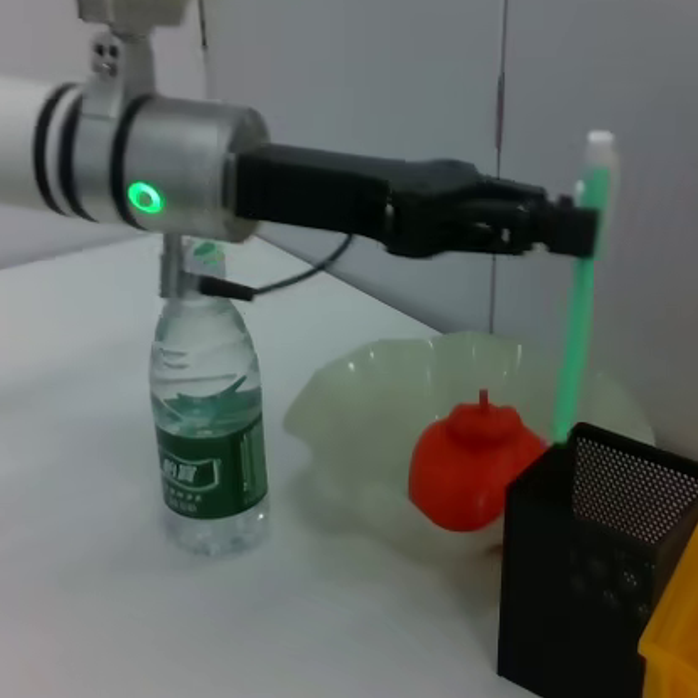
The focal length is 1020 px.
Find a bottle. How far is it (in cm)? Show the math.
Pixel: (204, 362)
Edges: (153, 400), (260, 391)
Span in the image = √((260 − 153)² + (400 − 391)²) = 107 px
Actual span ≈ 5.7 cm
Depth = focal length × actual span ÷ span in the image = 1020 × 5.7 ÷ 107 = 54.3 cm
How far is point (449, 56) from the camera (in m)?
0.747
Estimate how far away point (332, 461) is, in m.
0.613
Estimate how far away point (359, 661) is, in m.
0.505
